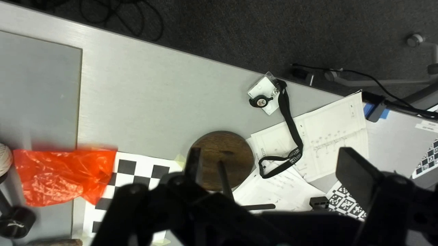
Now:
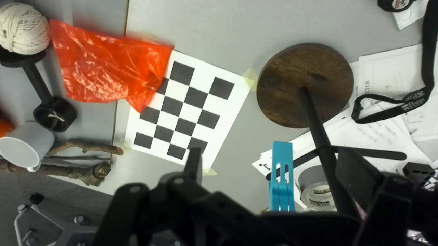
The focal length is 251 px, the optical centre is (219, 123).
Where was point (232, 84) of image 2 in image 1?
[167, 168]
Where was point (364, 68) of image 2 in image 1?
[257, 141]
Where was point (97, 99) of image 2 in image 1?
[55, 202]
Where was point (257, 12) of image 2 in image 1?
[174, 118]
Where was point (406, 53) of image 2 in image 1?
[278, 127]
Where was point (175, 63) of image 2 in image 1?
[120, 160]
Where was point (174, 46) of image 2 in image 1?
[117, 149]
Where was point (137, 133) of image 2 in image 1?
[94, 222]
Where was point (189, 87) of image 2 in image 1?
[134, 176]
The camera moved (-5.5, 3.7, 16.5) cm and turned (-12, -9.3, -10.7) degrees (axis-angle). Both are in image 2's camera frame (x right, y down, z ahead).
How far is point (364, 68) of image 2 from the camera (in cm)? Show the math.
Same point in image 1: (257, 141)
Lens distortion: small
Without the rotation = (257, 141) rotated by (12, 9.3, 10.7) degrees = (301, 99)
Disparity in x = 301 - 364 = -63 px
Pixels from centre = 301 - 219 = 82 px
Depth = (focal length * move right - pixels from centre * move ahead) / disparity = (251 * (-5.5) - 82 * 16.5) / (-63) = (-1380.5 - 1353) / (-63) = -2733.5 / (-63) = 43.4 cm
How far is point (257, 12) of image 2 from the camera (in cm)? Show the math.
Same point in image 1: (174, 118)
Lens distortion: small
Without the rotation = (174, 118) rotated by (12, 9.3, 10.7) degrees = (221, 60)
Disparity in y = 60 - 12 = 48 px
Pixels from centre = 60 - 123 = -63 px
Depth = (focal length * move down - pixels from centre * move ahead) / disparity = (251 * 3.7 - (-63) * 16.5) / 48 = (928.7 - (-1039.5)) / 48 = 1968.2 / 48 = 41.0 cm
